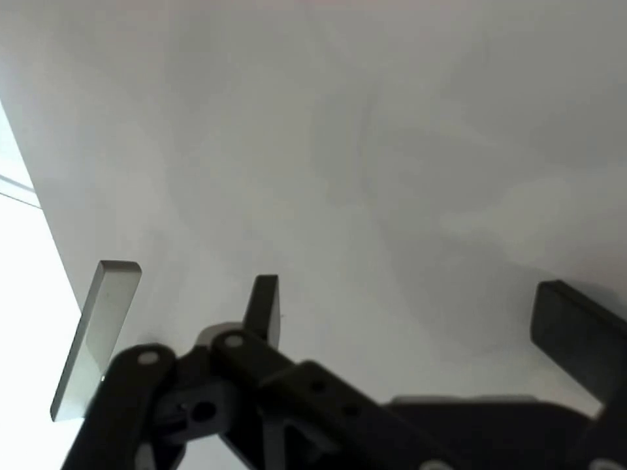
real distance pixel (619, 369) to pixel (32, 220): 121.2 centimetres
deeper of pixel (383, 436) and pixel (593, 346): Pixel (593, 346)
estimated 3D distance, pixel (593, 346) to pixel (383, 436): 8.2 centimetres
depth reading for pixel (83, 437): 8.5 centimetres
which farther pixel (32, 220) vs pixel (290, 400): Pixel (32, 220)
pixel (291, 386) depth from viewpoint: 9.1 centimetres
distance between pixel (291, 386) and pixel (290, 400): 0.3 centimetres
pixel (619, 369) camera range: 9.4 centimetres
